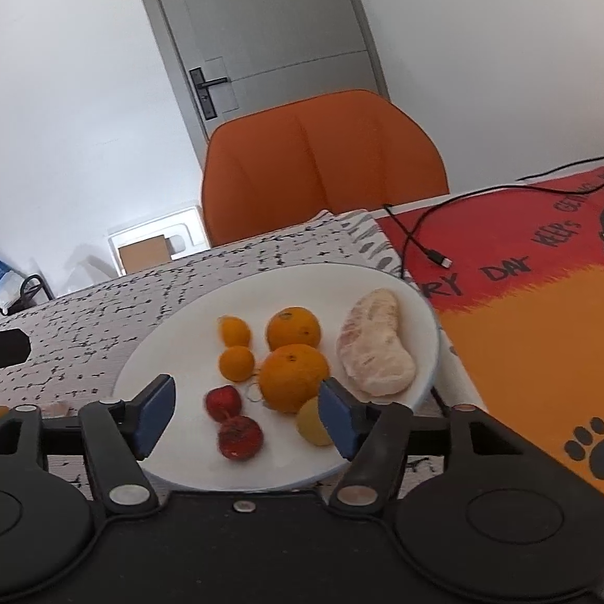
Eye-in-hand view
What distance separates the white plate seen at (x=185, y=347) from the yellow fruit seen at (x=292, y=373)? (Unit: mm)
Approximately 108mm.

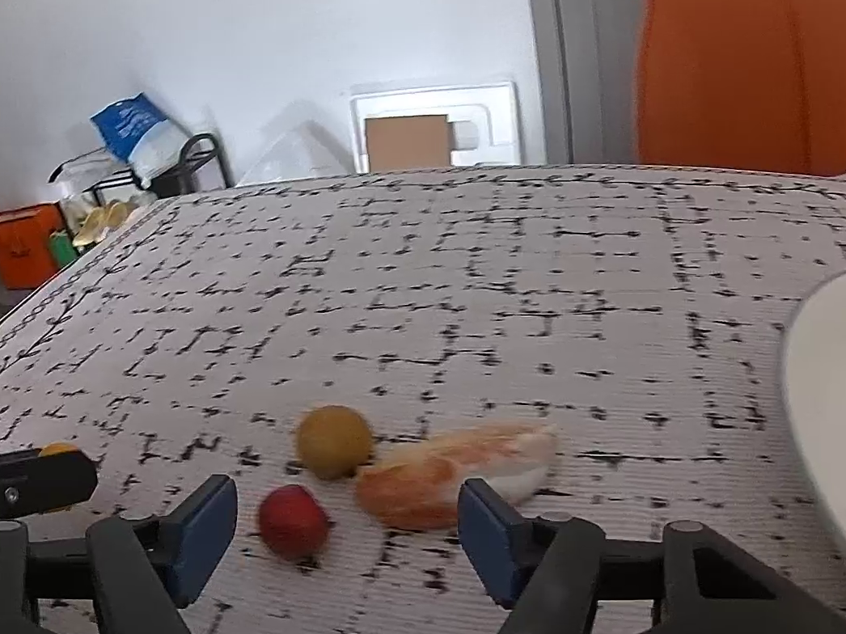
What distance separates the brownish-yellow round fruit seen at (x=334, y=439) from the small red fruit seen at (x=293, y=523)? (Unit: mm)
Approximately 37mm.

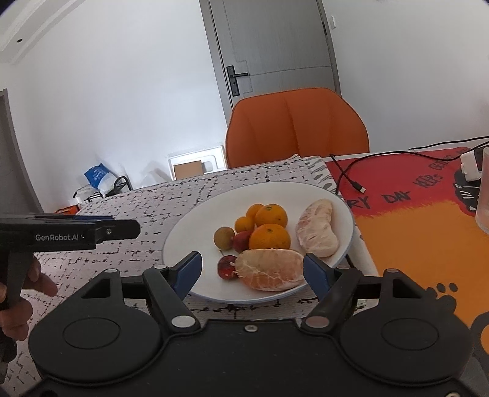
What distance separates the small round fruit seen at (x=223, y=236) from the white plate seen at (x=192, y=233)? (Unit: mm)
Approximately 43mm.

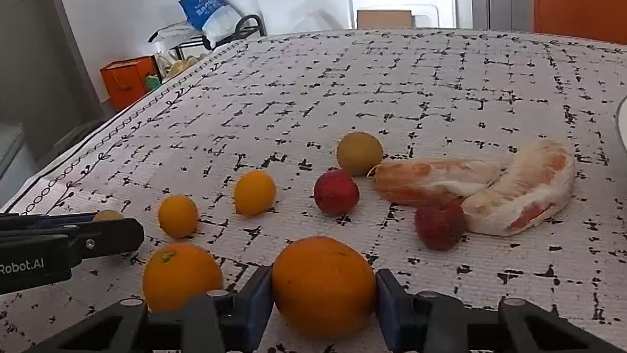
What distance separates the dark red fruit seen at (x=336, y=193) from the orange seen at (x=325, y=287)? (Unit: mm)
Approximately 81mm.

